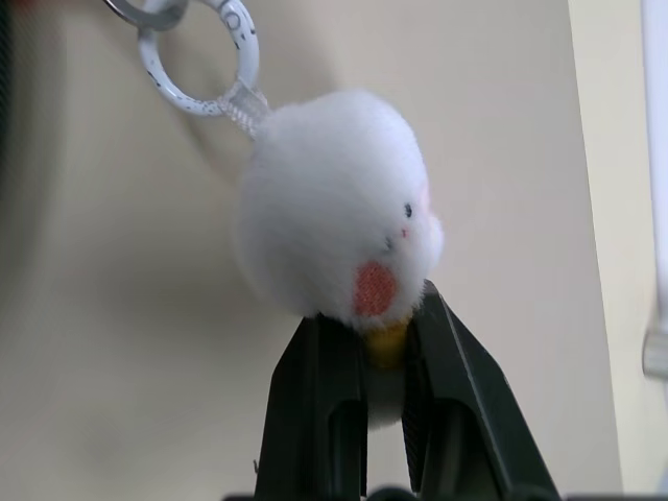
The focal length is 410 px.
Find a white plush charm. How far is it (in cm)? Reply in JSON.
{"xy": [329, 204], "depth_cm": 6.5}
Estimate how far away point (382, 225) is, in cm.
6.5
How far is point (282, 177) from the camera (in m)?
0.068
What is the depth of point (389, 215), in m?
0.065
